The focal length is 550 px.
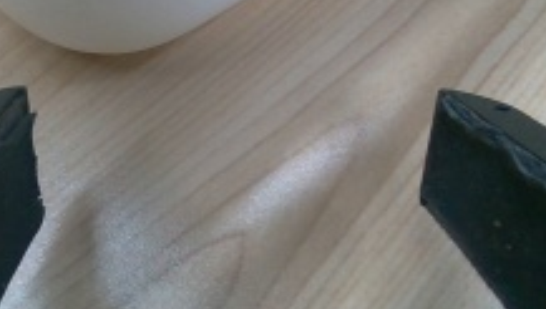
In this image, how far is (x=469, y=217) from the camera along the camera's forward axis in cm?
9.4

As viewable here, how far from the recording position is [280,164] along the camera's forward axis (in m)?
0.129

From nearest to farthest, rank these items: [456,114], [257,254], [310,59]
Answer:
1. [456,114]
2. [257,254]
3. [310,59]

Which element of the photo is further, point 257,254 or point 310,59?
point 310,59

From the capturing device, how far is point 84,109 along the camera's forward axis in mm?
128

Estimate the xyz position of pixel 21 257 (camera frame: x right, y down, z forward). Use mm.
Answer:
(-50, 20, 103)

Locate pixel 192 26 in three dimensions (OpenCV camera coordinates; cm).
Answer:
(-1.9, -3.1, 12.8)

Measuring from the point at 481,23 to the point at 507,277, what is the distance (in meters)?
0.086

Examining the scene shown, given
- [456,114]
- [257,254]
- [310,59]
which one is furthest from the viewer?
[310,59]

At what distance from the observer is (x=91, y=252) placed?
11.5 centimetres

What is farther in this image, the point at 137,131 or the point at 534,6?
the point at 534,6

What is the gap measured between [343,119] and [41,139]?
0.073m

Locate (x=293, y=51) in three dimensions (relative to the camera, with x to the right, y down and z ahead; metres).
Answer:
(0.005, -0.027, 0.142)

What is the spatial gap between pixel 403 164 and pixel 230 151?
4.0 cm

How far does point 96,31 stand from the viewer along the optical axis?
4.54 inches

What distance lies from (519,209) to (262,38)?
0.262ft

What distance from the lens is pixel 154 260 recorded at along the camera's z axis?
0.116 m

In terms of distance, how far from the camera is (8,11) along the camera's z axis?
120mm

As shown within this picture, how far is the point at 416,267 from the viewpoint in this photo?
12.3 cm

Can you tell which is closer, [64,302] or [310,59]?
[64,302]

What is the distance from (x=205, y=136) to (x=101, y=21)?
3.6 cm

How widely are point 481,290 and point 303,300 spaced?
38 millimetres

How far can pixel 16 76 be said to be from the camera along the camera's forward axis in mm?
130
